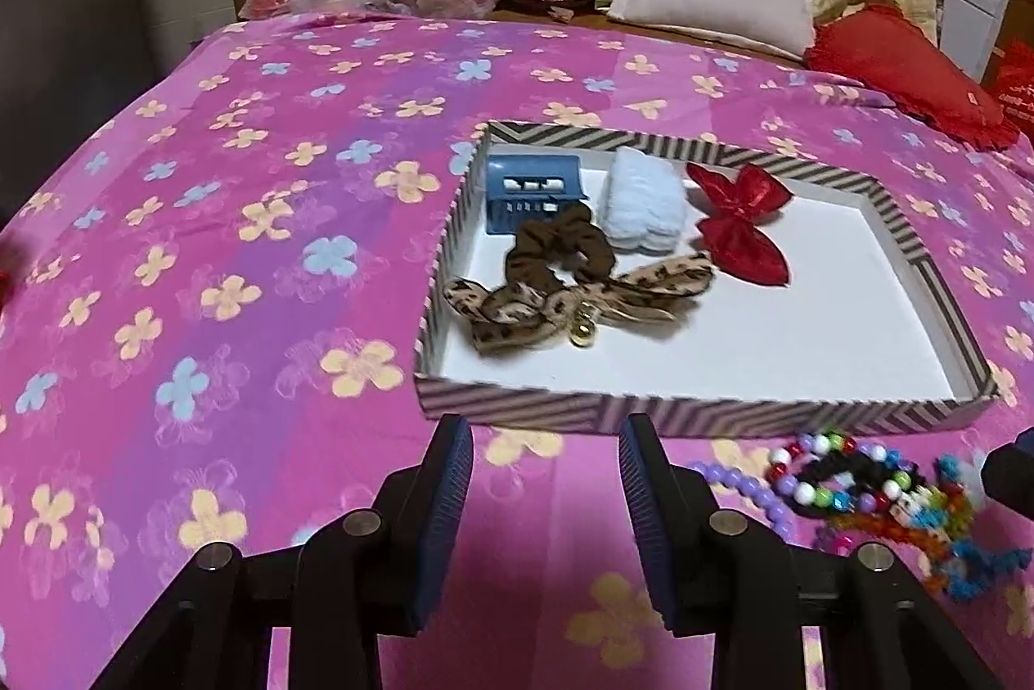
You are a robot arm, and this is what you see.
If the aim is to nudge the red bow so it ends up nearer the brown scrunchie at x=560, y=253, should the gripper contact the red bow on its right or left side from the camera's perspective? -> Right
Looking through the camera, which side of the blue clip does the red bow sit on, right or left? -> Right
